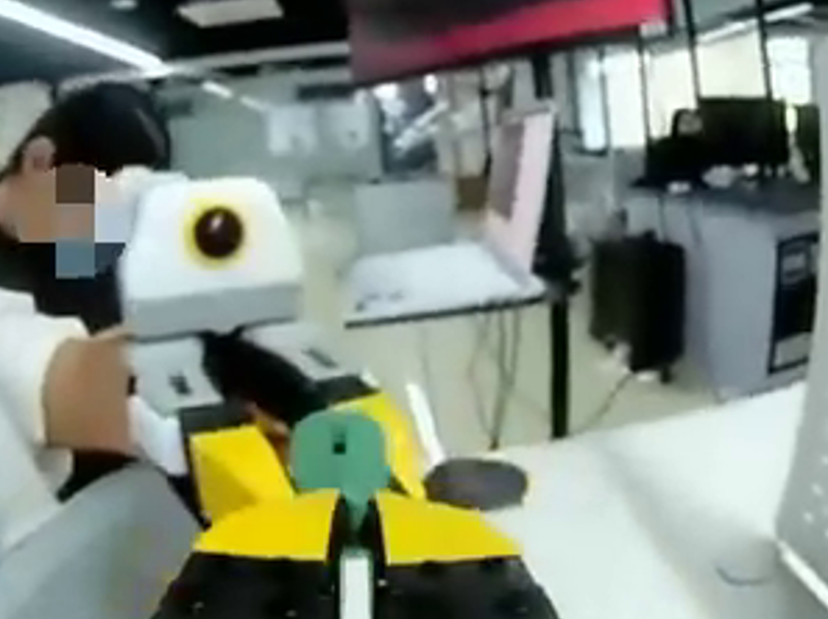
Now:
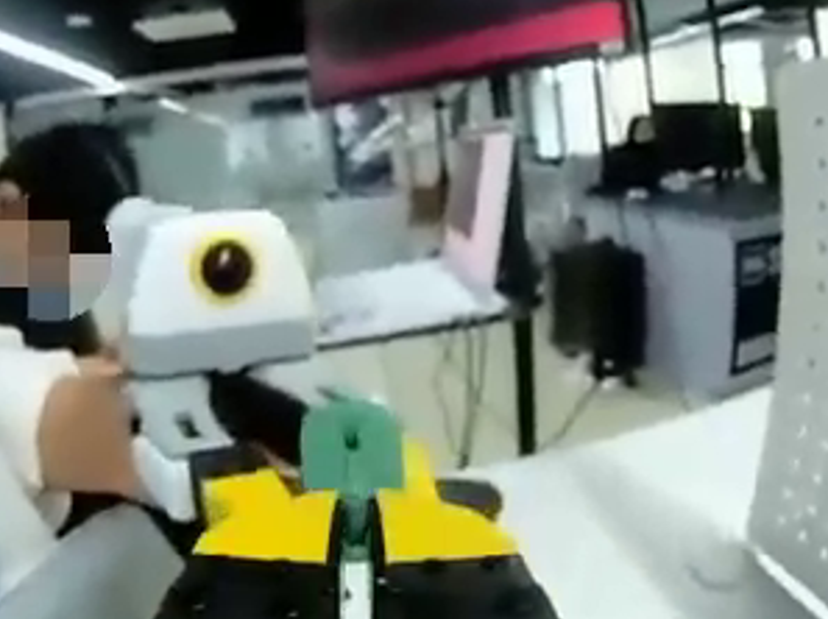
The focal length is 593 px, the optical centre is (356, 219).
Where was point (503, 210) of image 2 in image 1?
[542, 193]
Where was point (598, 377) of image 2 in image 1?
[633, 369]
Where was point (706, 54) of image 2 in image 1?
[753, 50]
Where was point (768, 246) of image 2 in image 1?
[808, 244]
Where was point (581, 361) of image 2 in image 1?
[617, 352]
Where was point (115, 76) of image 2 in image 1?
[161, 59]
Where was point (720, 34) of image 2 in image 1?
[767, 31]
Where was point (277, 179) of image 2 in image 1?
[322, 165]
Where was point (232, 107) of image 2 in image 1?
[277, 91]
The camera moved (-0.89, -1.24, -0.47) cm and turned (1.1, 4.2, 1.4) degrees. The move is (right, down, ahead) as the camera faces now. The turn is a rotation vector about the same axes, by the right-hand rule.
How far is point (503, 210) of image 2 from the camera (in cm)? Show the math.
In image 1: (542, 193)
Lens distortion: small
Without the rotation = (542, 193) rotated by (-1.1, -4.2, -1.4) degrees = (495, 201)
Parallax in y = 201 − 210 = -9 px, too small to triangulate
Depth by eye ≈ 77.7 cm
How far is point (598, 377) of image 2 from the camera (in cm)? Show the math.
In image 1: (633, 369)
Lens distortion: too large to triangulate
Depth by eye ≈ 241.5 cm
